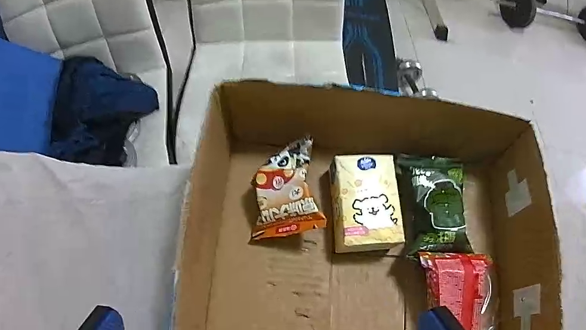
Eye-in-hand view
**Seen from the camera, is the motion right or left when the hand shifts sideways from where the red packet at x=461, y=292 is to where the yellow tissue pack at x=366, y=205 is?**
left

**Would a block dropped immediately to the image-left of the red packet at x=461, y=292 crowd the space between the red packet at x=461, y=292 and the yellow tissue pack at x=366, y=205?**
yes

